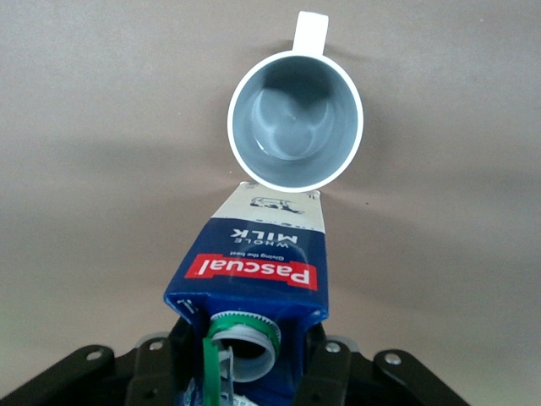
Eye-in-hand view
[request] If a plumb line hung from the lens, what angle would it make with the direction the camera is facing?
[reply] approx. 17°
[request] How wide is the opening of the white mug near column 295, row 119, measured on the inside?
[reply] approx. 75 millimeters
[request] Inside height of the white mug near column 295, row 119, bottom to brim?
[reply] approx. 92 millimeters
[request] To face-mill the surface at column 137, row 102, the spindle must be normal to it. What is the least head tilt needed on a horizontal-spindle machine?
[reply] approx. 90°
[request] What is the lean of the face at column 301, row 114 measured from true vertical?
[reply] approx. 85°
